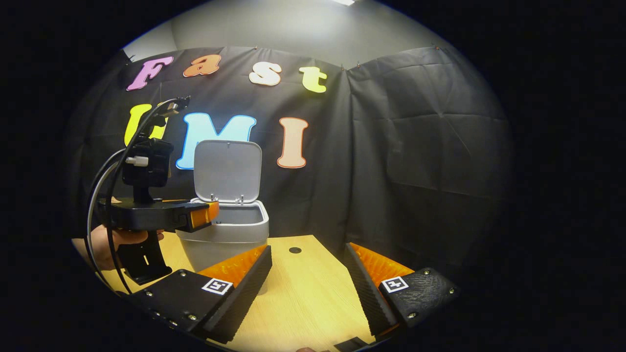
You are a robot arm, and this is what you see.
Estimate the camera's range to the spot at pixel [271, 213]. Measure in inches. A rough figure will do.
About 30 inches from the camera.
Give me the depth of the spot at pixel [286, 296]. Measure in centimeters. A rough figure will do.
It's about 31 centimeters away.
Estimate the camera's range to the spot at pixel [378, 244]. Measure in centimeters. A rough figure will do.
Approximately 76 centimeters.
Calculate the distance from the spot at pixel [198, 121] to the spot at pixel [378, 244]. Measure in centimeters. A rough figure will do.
Approximately 118 centimeters.
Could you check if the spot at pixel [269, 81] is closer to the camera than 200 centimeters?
yes
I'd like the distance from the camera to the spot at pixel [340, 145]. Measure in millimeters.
About 900 millimeters.
